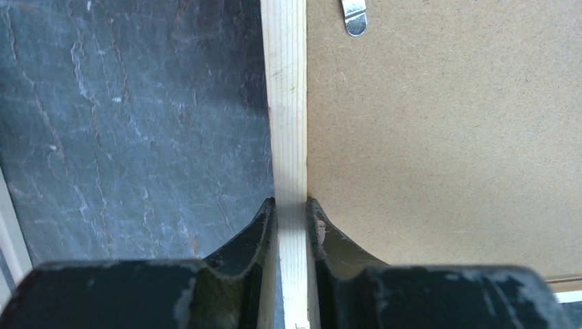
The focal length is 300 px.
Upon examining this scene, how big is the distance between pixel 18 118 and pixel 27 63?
1.94 inches

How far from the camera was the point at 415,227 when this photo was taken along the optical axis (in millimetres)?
235

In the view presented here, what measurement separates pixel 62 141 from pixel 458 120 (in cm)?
29.4

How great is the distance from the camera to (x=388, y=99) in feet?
0.607

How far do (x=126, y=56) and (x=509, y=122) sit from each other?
10.09 inches

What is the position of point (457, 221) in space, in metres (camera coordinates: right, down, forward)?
(0.129, 0.045, 0.235)

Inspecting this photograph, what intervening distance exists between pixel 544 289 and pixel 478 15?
0.175 m

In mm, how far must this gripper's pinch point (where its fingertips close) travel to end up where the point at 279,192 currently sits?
11

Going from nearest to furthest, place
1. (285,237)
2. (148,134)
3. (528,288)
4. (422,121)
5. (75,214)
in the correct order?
(528,288) → (285,237) → (422,121) → (148,134) → (75,214)

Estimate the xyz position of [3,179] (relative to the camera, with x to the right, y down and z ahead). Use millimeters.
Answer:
(-252, 12, 253)

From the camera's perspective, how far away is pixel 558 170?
21.6 cm

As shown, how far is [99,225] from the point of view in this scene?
0.283 metres

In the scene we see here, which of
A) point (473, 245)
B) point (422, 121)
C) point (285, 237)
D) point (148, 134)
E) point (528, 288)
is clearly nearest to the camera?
point (528, 288)

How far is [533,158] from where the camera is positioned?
210mm

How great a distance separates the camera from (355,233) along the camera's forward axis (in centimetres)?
23.6

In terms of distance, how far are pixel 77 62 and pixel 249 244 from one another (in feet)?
0.640

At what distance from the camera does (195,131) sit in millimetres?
220

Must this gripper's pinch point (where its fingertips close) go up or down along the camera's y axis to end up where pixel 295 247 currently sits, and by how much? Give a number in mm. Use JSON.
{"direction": "down", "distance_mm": 24}

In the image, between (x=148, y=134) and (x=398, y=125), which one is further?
(x=148, y=134)

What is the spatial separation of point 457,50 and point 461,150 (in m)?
0.070

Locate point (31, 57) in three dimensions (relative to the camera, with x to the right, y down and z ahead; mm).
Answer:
(-176, -72, 196)

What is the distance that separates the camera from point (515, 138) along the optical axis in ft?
0.661

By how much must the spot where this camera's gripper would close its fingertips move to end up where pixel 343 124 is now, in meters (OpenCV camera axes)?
(0.033, -0.045, 0.042)

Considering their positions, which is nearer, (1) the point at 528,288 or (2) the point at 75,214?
(1) the point at 528,288

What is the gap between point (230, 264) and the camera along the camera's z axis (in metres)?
0.071

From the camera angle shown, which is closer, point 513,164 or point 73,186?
point 513,164

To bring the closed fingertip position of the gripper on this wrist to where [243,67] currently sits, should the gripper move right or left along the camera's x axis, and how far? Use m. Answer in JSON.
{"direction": "left", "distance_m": 0.032}
